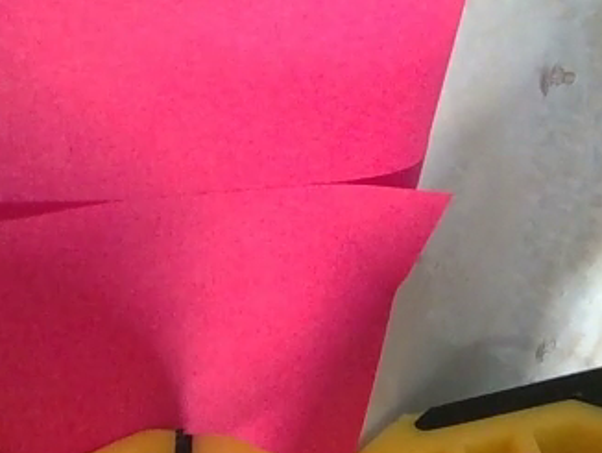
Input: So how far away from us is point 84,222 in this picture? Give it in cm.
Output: Approximately 7.3 centimetres.
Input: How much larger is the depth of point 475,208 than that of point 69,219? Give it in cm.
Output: Approximately 6.7 centimetres.
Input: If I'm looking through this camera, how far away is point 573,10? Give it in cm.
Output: Approximately 14.6 centimetres.
